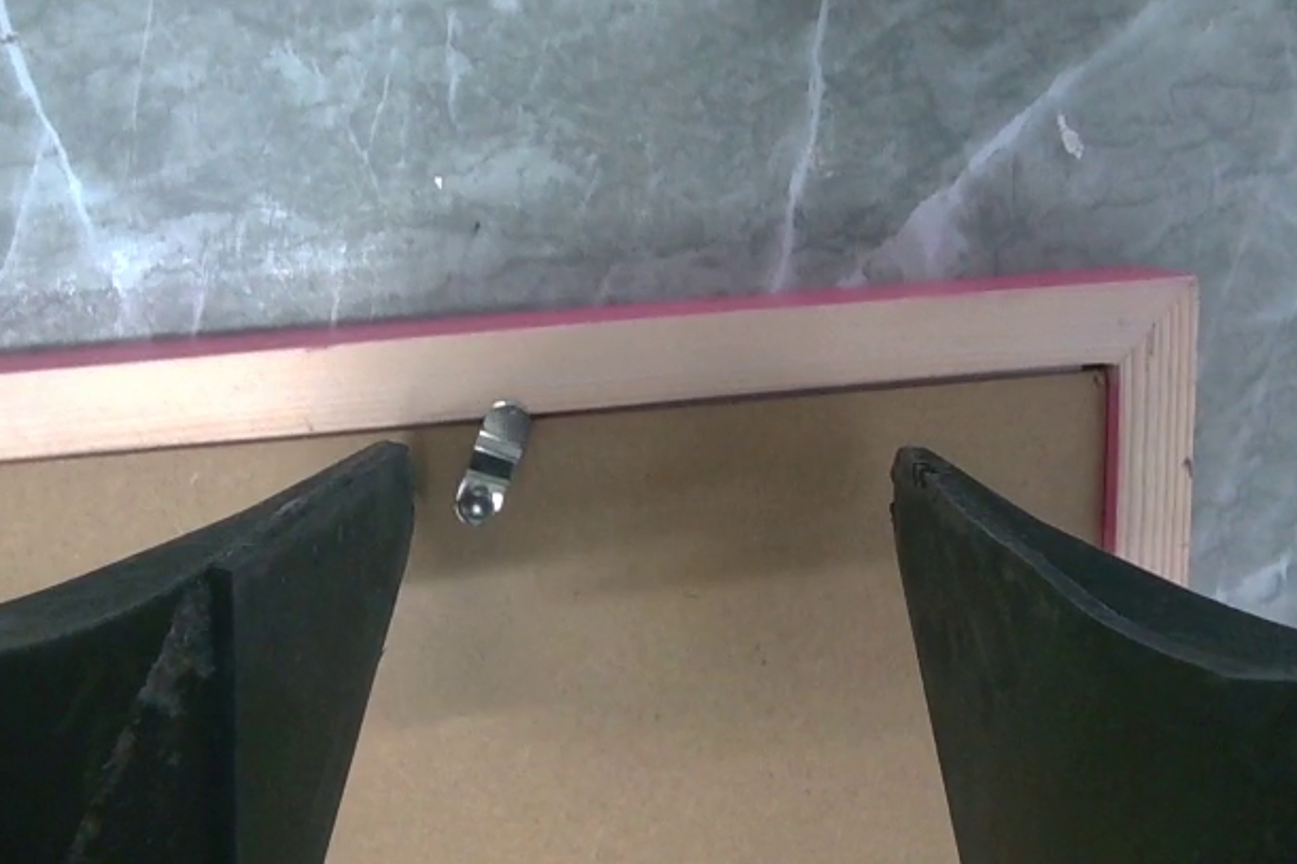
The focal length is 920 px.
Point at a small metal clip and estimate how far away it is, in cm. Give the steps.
Pixel: (499, 440)
Edges: (471, 523), (515, 403)
Size in pixels = √((515 − 471)² + (523 − 403)²) = 128 px
Physical size ≈ 2.2 cm
Distance from the camera = focal length × physical size ÷ size in pixels = 920 × 2.2 ÷ 128 = 15.8 cm
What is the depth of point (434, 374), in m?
0.153
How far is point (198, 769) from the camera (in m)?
0.085
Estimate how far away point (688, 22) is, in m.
0.161
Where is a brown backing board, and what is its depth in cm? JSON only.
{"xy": [650, 688], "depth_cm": 17.4}
